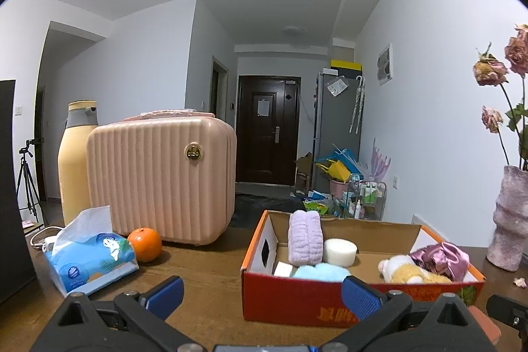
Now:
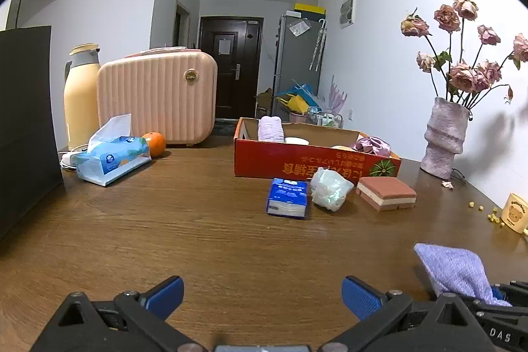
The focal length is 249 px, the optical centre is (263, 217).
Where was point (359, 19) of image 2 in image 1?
[398, 72]
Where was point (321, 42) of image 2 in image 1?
[360, 102]
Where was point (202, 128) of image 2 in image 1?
[210, 226]
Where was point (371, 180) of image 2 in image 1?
hidden
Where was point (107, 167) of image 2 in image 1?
[70, 283]
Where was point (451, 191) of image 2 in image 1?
[524, 290]
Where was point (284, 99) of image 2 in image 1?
[324, 166]
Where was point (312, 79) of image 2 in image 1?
[352, 142]
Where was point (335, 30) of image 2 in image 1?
[374, 87]
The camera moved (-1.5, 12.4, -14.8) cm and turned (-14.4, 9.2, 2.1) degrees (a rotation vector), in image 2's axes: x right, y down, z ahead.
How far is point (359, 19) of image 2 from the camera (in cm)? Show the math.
In image 1: (398, 72)
Lens distortion: too large to triangulate
Estimated depth ≈ 144.6 cm
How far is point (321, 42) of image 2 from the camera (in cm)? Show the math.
In image 1: (360, 102)
Lens distortion: too large to triangulate
Estimated depth ≈ 241.9 cm
